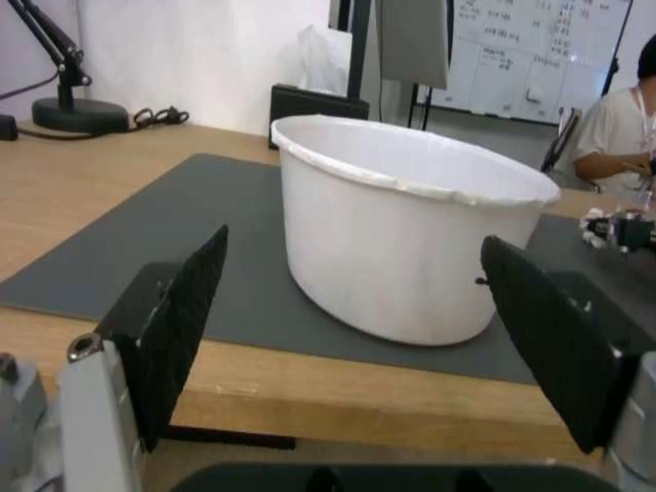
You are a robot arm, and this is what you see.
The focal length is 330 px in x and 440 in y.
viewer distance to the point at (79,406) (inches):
2.5
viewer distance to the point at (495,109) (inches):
109.1
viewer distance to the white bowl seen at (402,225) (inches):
7.9
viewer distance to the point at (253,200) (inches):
17.1
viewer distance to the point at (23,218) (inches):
12.4
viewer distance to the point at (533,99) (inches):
109.1
